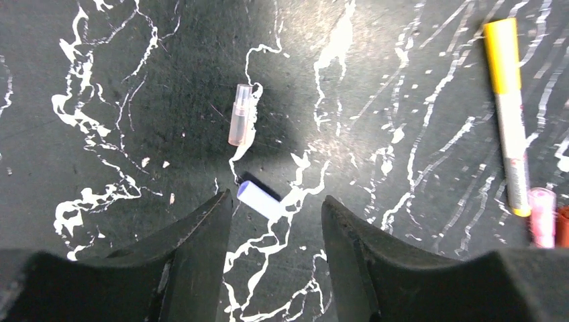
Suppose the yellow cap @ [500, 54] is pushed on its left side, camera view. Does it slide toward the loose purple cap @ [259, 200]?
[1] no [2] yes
1

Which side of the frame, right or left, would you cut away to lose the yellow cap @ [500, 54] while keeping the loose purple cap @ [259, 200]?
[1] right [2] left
1

